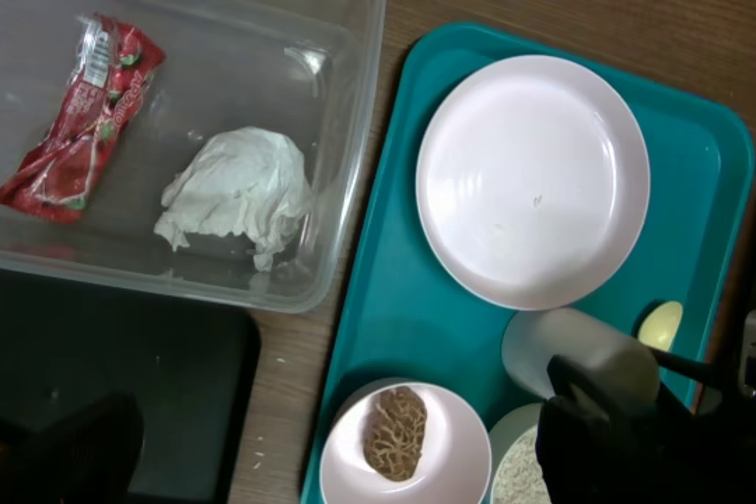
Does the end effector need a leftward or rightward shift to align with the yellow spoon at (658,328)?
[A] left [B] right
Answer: B
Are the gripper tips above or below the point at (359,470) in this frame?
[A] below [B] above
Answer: B
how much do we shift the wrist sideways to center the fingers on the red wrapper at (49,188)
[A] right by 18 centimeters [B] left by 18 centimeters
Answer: B
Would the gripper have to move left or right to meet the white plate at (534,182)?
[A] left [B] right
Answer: B
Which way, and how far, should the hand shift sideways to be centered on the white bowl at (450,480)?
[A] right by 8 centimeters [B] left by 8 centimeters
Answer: A
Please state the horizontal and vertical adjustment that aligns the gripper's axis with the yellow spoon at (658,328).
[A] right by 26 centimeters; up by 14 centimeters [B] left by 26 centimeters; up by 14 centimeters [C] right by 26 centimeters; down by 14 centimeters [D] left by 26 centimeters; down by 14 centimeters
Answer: C
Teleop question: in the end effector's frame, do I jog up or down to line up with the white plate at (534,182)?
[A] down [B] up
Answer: A
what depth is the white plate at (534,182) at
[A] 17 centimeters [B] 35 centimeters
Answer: B
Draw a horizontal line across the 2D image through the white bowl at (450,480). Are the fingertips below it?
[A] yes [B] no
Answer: B
